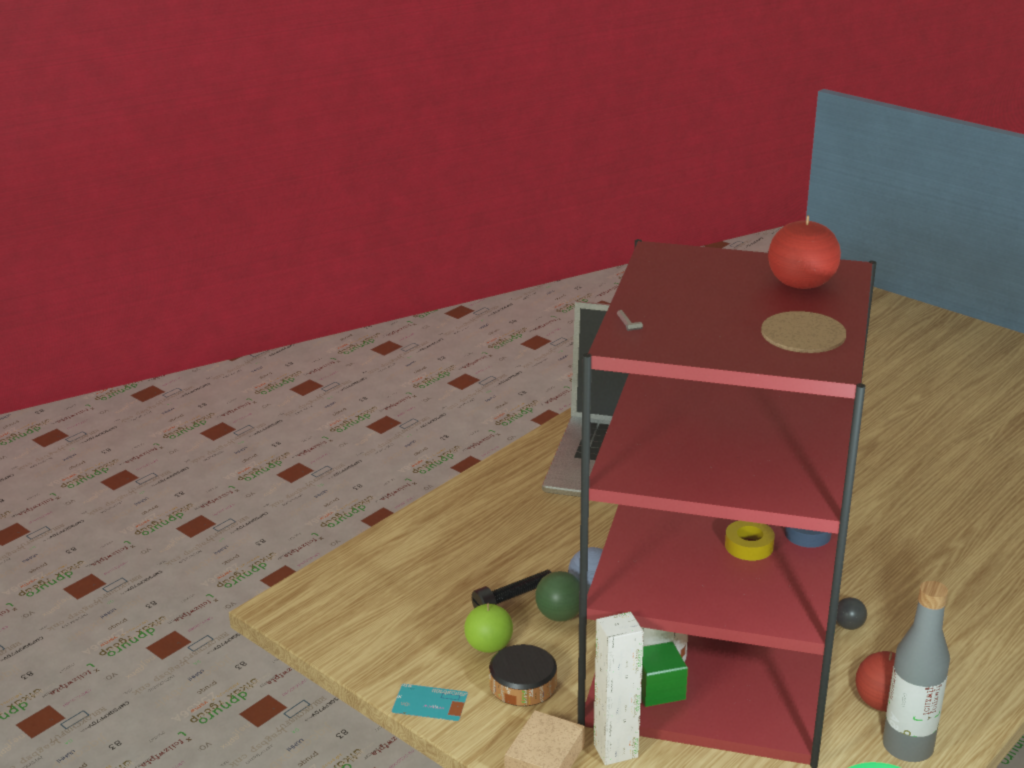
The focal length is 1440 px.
estimated depth of the coaster located at (x=803, y=332): 1.53 m
point-to-point distance the bottle located at (x=919, y=680)–the coaster located at (x=803, y=332): 0.43 m
farther object (the bottle located at (x=919, y=680) | the ball located at (x=851, y=613)): the ball
the spot at (x=869, y=398)/the spot at (x=551, y=764) farther from lens: the spot at (x=869, y=398)
range to the spot at (x=948, y=711): 1.77 m
range the ball located at (x=851, y=613) to the spot at (x=948, y=711): 0.18 m
